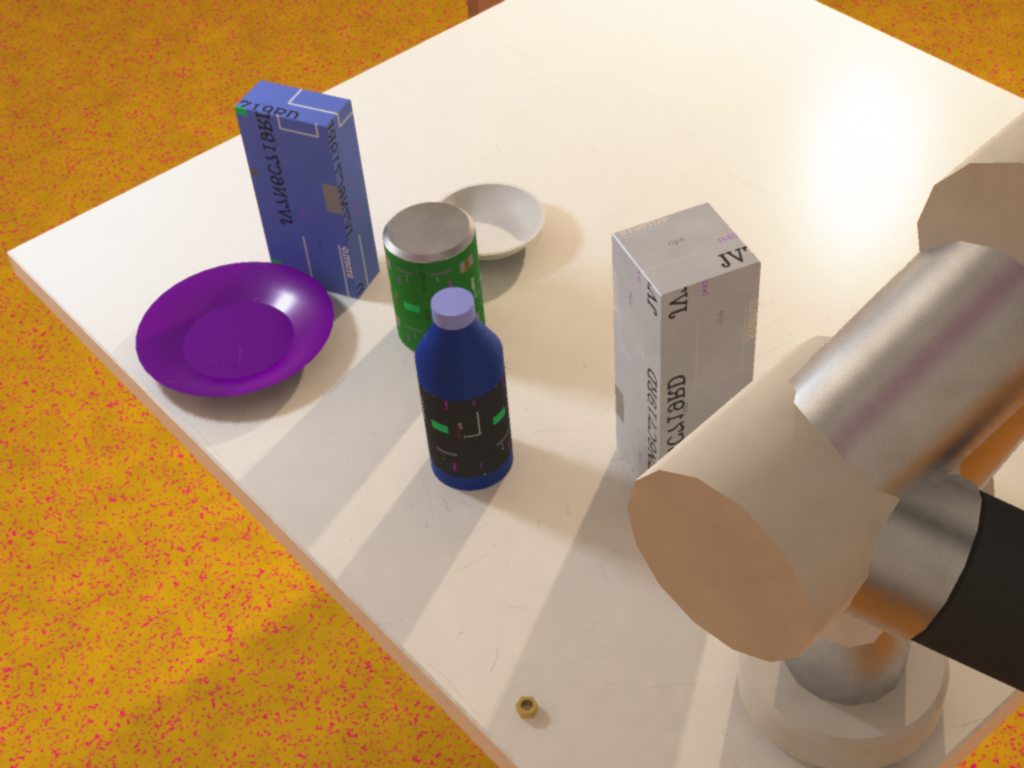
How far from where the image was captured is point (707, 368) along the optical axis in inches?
39.58

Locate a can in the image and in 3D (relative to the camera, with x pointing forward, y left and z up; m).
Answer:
(429,263), at (1.146, 0.064, 0.094)

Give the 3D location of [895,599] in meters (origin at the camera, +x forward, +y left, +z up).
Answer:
(0.630, -0.163, -0.092)

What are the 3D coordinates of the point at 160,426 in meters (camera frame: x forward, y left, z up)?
(2.334, 0.556, -0.067)

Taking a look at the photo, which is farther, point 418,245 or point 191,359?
point 191,359

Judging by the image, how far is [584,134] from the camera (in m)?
1.43

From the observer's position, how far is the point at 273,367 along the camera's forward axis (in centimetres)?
121.7

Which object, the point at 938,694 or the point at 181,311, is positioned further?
the point at 181,311

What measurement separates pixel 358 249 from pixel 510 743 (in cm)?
47.4

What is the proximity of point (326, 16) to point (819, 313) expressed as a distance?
7.163 feet

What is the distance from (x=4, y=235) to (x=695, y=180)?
173.7 cm

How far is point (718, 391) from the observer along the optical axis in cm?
102.6

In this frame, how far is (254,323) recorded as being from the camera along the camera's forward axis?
126.1 cm

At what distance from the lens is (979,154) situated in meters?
0.59

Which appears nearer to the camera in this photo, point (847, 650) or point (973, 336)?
point (973, 336)

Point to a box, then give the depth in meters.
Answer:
(679, 328), 0.967 meters

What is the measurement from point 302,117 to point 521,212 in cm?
25.1

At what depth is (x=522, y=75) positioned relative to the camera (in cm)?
150.9

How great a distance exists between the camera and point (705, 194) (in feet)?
4.43
